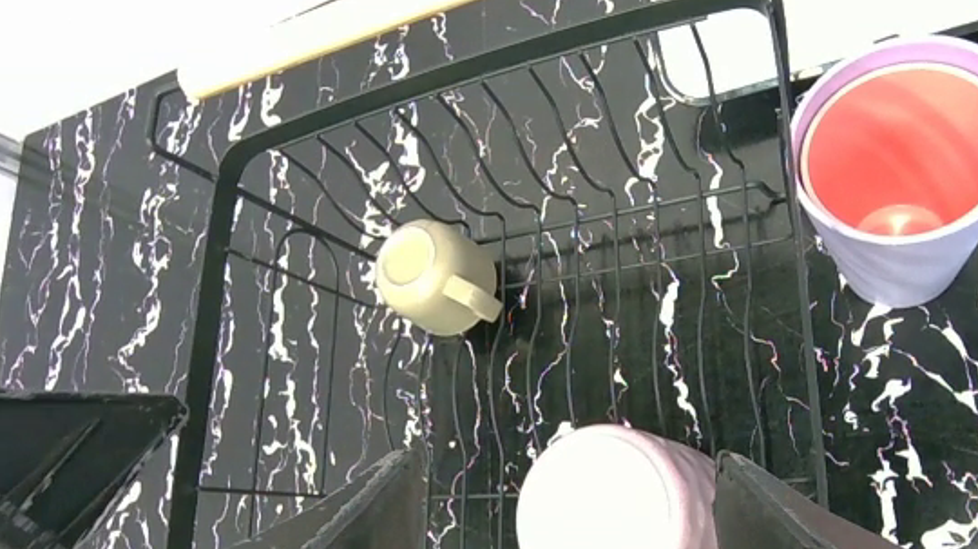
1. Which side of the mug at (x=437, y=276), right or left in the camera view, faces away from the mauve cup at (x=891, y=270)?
left
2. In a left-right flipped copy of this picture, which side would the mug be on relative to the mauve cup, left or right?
right
